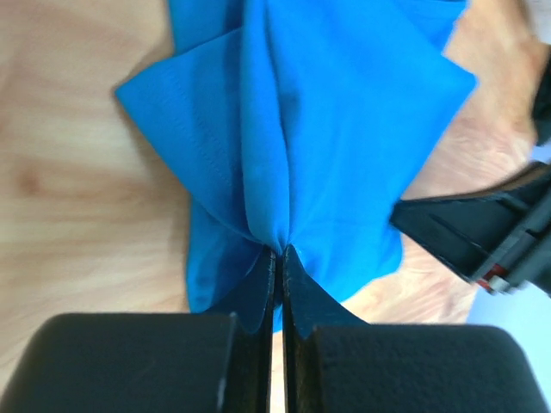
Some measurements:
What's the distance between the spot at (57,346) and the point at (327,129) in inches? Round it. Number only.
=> 7
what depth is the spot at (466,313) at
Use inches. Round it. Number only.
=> 27
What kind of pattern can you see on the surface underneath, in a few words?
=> Pale wood grain with darker marks
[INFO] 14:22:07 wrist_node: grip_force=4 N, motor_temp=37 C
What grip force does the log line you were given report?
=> 4 N
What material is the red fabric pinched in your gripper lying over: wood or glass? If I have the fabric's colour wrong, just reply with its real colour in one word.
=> Blue
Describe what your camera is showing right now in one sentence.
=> A black gripper is pinching a bright blue cloth over a light wooden surface, with another dark gripper-like device at the right.
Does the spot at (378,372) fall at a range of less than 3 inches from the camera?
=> yep
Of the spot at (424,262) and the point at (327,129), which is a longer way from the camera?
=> spot at (424,262)
